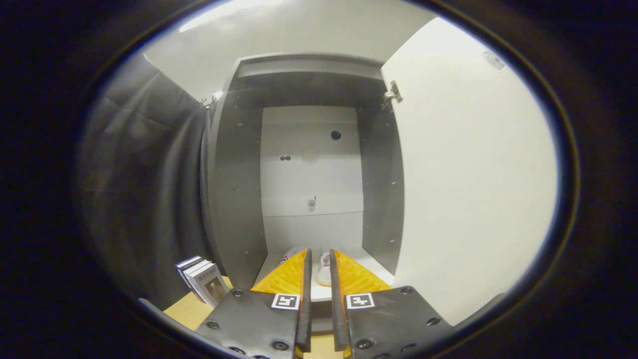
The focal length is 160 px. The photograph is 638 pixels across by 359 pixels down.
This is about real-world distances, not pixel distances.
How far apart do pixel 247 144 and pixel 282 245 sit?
39.6 centimetres

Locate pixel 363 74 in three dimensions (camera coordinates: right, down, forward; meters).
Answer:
(0.092, -0.296, 0.283)

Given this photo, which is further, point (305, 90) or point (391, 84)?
point (305, 90)

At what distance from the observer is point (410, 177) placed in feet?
0.90

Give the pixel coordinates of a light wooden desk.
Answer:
(186, 311)

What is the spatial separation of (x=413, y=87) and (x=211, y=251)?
3.606 feet

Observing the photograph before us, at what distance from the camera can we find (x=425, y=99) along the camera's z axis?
0.633 ft

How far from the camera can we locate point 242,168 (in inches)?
13.60

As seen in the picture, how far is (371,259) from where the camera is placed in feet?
1.48

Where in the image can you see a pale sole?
(324, 272)

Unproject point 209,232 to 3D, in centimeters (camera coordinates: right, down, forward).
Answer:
(-59.6, 27.7, 67.0)

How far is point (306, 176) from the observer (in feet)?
1.77

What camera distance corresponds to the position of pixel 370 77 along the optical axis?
28.7 centimetres

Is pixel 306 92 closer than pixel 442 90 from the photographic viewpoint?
No

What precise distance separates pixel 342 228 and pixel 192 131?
3.127 feet

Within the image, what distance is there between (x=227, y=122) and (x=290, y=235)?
0.45 m

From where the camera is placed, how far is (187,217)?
0.59 m

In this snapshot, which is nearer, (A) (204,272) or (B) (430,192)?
(B) (430,192)

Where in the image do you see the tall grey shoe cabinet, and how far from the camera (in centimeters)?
(234, 199), 29.1 centimeters

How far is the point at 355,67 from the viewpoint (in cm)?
27.8
